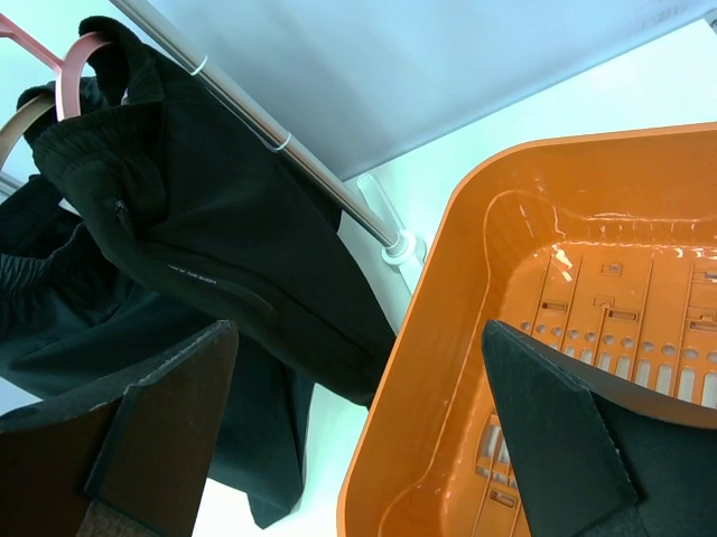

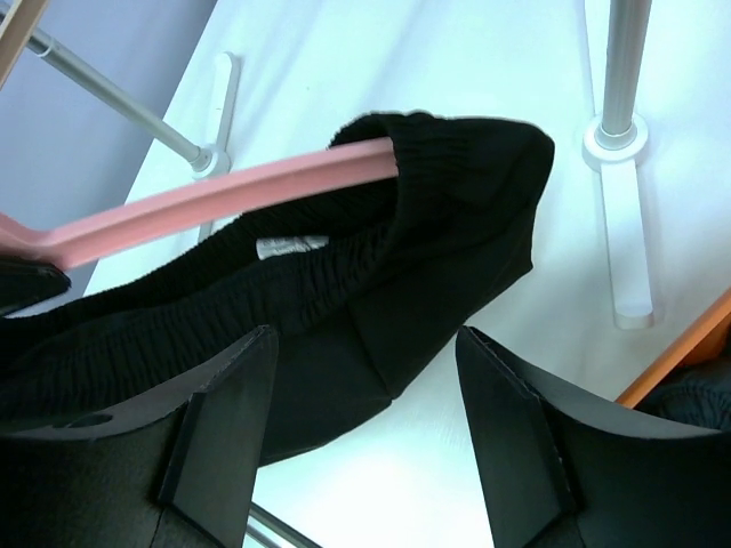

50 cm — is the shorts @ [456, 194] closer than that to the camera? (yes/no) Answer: Yes.
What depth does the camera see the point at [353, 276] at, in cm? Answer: About 18.6 cm.
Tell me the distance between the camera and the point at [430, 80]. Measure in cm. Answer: About 55.9 cm.
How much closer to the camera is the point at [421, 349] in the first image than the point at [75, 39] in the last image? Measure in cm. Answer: 24.5 cm.
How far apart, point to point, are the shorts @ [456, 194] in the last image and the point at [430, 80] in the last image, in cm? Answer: About 43.5 cm.
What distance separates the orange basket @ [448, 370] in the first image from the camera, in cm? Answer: About 42.4 cm.
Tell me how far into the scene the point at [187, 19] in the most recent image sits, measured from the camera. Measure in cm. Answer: About 76.2 cm.
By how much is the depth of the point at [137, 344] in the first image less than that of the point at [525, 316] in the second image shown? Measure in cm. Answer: 5.8 cm.
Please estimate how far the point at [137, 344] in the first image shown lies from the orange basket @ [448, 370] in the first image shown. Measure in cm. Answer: About 28.6 cm.
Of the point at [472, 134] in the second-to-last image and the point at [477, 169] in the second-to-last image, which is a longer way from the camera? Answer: The point at [472, 134] in the second-to-last image.
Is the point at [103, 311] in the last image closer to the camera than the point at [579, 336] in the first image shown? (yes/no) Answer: Yes.
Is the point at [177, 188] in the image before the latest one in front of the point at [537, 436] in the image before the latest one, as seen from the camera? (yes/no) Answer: No.
